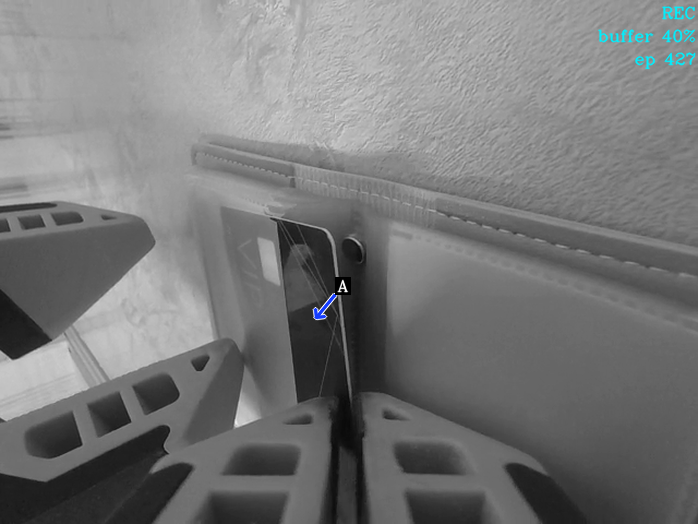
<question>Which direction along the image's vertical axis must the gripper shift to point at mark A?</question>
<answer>Up.</answer>
